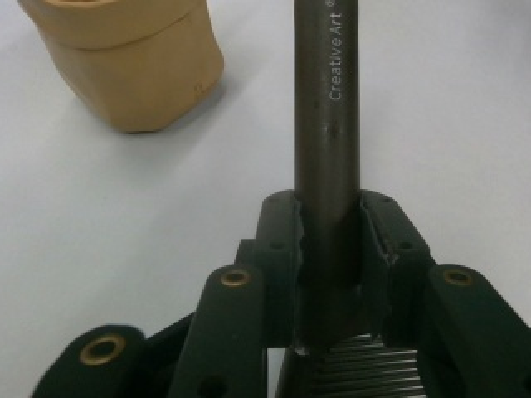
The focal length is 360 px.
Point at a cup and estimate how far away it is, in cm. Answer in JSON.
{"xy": [126, 57], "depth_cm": 15.3}
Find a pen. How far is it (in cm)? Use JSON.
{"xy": [327, 100], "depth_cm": 8.1}
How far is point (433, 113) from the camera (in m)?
0.235
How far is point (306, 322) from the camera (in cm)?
8.5
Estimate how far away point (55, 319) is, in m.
0.149
